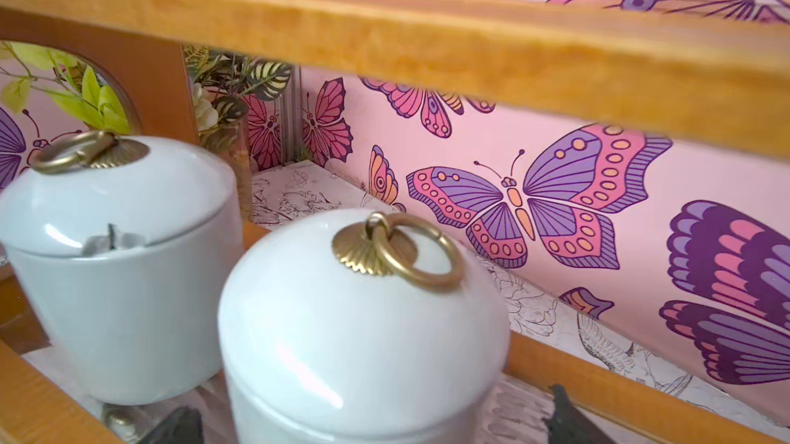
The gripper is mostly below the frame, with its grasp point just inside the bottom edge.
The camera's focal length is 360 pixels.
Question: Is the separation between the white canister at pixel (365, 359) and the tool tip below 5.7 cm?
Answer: yes

